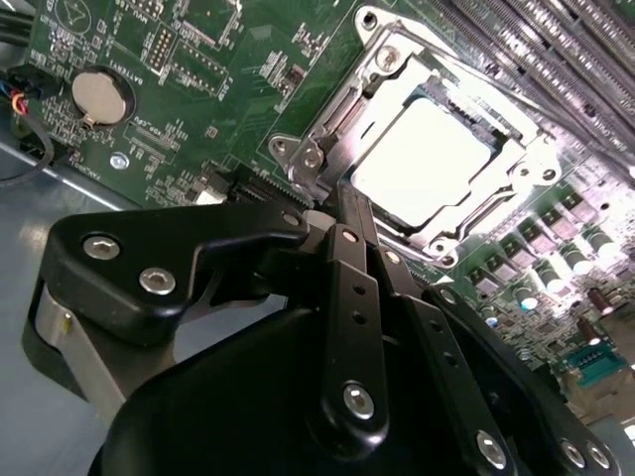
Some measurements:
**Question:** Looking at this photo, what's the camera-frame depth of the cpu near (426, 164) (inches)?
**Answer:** It's about 5.9 inches away.

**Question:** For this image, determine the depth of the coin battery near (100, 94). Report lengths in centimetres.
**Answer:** Roughly 14.6 centimetres from the viewpoint.

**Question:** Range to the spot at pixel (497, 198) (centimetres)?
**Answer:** Roughly 16.1 centimetres from the viewpoint.

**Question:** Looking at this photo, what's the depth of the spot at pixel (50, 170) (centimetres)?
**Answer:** Depth: 16.4 centimetres.

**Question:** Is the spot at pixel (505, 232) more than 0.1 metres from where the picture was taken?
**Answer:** Yep

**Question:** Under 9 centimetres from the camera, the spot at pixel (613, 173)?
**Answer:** Nope

